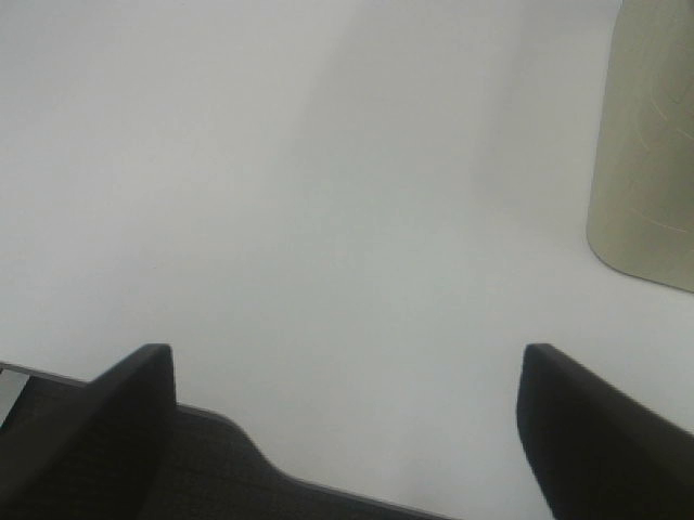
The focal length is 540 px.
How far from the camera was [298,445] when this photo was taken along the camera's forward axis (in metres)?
0.33

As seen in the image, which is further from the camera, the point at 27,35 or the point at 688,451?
the point at 27,35

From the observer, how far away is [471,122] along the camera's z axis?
0.47 meters

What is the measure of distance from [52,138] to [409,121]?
1.000 feet

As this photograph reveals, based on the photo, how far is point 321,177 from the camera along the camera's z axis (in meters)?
0.44

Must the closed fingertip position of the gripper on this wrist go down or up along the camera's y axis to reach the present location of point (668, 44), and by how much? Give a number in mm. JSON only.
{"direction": "up", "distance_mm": 129}

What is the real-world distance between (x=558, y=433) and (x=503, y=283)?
11.61 inches

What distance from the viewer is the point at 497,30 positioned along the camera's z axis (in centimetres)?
54.4

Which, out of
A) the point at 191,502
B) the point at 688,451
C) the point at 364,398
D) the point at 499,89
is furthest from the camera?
the point at 191,502

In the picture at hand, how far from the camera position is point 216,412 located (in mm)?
338

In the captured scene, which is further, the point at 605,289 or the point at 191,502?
the point at 191,502

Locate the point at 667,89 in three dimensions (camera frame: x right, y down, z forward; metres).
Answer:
(0.163, -0.077, 0.279)

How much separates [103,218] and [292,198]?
5.68 inches

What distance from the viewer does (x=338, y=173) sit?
44.4 cm

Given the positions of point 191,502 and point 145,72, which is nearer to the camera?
point 145,72

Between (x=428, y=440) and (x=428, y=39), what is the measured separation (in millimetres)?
383

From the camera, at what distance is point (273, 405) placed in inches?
13.35

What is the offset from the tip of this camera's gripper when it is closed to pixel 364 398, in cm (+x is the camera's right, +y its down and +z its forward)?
(1.1, 6.8, 22.1)

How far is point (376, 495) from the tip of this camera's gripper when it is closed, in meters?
0.22

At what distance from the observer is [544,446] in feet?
0.35

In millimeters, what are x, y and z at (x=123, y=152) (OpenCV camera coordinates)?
(-187, -74, 456)

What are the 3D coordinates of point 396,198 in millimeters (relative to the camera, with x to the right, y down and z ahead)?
(39, -34, 429)

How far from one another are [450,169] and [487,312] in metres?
0.13

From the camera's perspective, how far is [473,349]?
0.36 m

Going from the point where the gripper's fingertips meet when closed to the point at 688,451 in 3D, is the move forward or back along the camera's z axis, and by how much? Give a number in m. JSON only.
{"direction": "back", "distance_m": 0.043}

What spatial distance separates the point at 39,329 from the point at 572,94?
0.47 m

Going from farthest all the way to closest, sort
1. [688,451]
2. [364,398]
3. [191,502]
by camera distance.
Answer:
[191,502] > [364,398] > [688,451]
